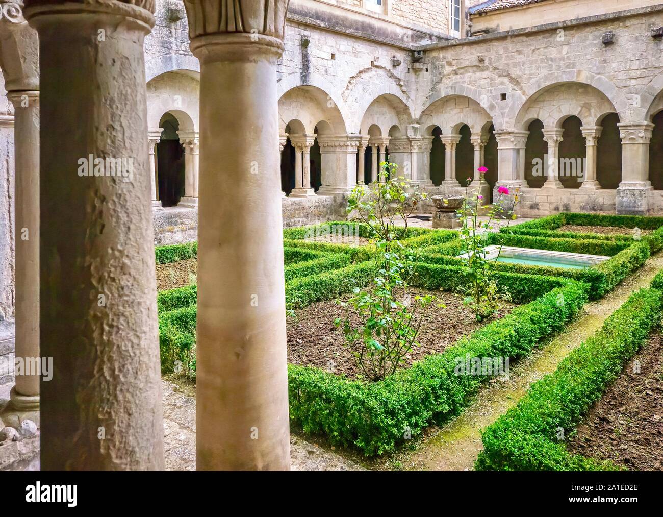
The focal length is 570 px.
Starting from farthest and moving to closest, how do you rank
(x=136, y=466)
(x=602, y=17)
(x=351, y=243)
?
(x=602, y=17), (x=351, y=243), (x=136, y=466)

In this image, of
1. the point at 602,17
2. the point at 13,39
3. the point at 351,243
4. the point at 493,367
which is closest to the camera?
the point at 13,39

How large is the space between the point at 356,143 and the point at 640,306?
32.8 feet

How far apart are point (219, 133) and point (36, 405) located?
2670 millimetres

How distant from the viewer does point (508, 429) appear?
3344 mm

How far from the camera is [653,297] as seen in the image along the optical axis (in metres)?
6.15

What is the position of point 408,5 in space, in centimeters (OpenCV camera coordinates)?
(230, -758, 1703)

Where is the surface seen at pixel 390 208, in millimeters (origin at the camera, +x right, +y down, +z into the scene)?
(1678, -1397, 16062)

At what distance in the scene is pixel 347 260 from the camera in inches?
344

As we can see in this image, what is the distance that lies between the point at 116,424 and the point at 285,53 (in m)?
11.7

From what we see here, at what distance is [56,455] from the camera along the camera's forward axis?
1.83 m

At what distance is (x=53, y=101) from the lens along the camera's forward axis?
5.80ft

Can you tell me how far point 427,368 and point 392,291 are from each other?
327 centimetres

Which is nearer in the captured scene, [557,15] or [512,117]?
[512,117]

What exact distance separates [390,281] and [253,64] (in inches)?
124

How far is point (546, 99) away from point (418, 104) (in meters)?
3.61

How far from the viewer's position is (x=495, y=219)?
49.0 feet

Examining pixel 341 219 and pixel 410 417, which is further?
pixel 341 219

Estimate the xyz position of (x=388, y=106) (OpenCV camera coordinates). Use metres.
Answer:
(1.67, -4.47, 16.73)

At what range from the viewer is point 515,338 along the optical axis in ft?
17.1

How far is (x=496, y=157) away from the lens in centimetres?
1836

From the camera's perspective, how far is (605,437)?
3689 millimetres

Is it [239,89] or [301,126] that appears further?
[301,126]
